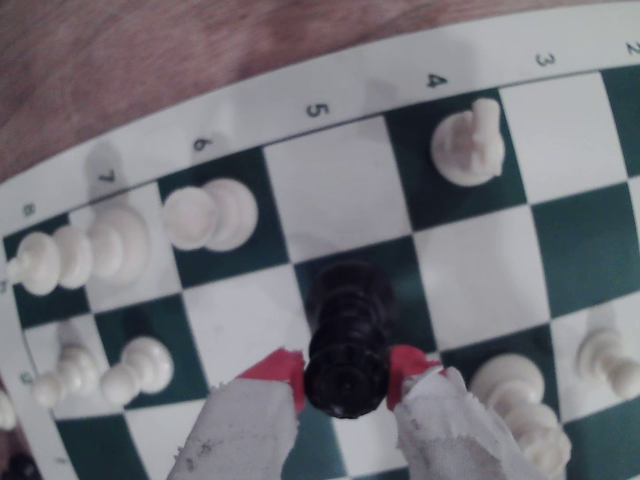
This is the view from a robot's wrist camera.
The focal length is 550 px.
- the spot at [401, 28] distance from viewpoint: 16 cm
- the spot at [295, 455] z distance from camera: 17 cm
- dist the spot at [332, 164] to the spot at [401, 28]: 5 cm
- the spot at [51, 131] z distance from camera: 17 cm
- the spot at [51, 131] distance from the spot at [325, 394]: 14 cm
